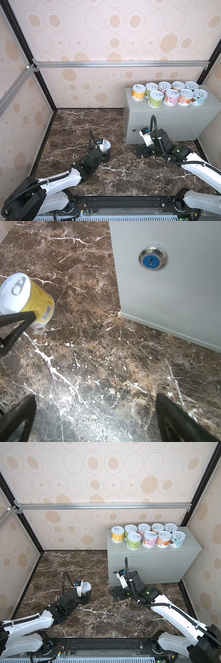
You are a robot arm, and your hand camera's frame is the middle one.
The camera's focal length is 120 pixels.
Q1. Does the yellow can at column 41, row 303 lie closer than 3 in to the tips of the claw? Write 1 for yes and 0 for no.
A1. 0

